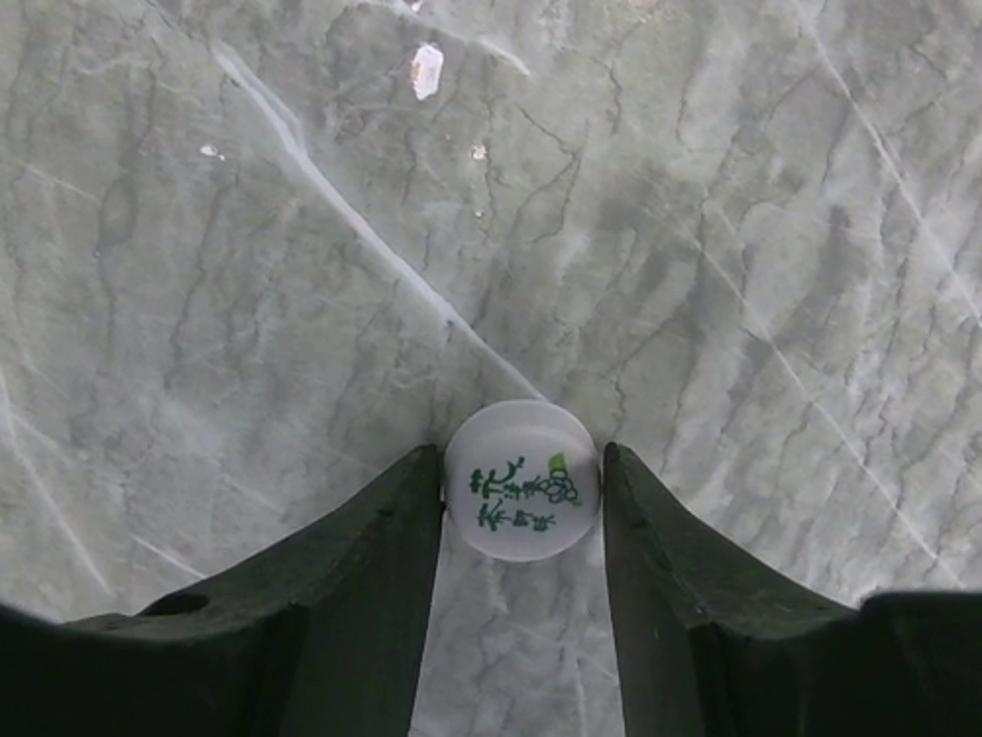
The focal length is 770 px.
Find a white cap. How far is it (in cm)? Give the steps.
Pixel: (519, 462)
Endpoints: (518, 401), (526, 560)
Span in the image = √((526 − 518)² + (560 − 401)²) = 159 px
True span ≈ 3.2 cm
Depth = focal length × true span / span in the image = 770 × 3.2 / 159 = 15.5 cm
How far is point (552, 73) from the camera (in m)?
0.126
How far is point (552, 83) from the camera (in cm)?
12.7
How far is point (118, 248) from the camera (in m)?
0.130
